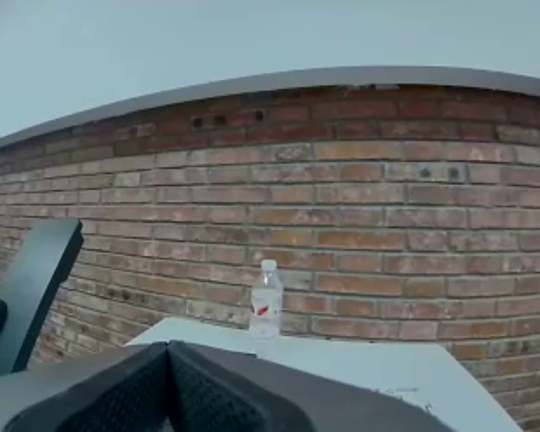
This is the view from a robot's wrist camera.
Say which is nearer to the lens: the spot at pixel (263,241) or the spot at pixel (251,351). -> spot at pixel (251,351)
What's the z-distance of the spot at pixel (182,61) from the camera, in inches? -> 26.0
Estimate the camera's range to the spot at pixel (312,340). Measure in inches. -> 28.7
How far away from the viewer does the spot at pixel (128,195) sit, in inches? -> 32.2
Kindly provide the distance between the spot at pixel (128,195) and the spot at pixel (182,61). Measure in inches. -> 19.0
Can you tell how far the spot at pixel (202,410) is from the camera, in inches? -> 3.0
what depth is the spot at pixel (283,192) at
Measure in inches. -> 30.2
